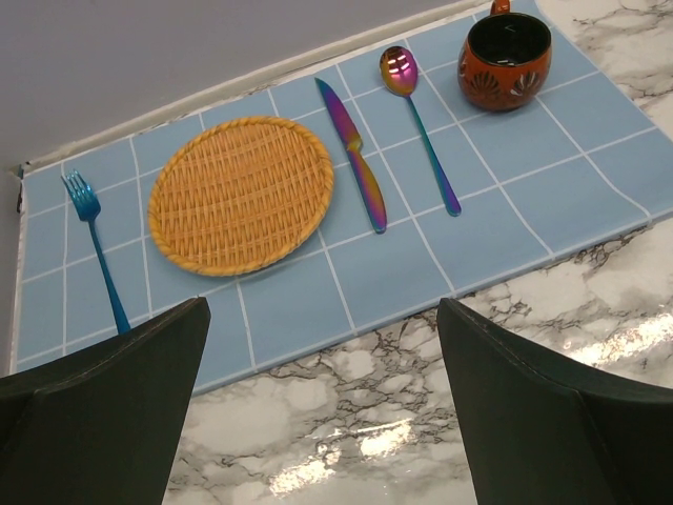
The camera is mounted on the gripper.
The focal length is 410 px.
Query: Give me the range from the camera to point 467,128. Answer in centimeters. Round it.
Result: 40 centimeters.
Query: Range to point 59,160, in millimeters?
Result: 497 millimeters.
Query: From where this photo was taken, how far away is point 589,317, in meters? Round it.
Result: 0.30 meters.
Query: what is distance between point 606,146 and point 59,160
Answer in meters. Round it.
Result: 0.60 meters.
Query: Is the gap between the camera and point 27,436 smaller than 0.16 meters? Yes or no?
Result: Yes.
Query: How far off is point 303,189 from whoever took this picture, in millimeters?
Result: 377 millimeters.
